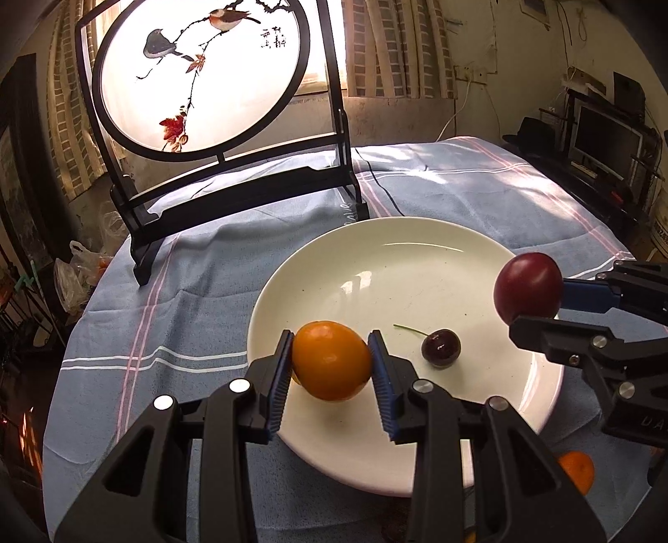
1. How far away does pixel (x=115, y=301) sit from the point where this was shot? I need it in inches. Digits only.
10.8
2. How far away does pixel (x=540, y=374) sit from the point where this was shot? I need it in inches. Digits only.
5.2
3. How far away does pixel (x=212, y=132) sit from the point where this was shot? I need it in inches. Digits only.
10.8
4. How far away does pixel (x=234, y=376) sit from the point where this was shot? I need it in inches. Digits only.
7.6
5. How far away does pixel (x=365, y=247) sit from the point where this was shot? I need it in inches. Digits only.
10.4
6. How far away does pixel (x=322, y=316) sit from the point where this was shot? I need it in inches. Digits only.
8.7
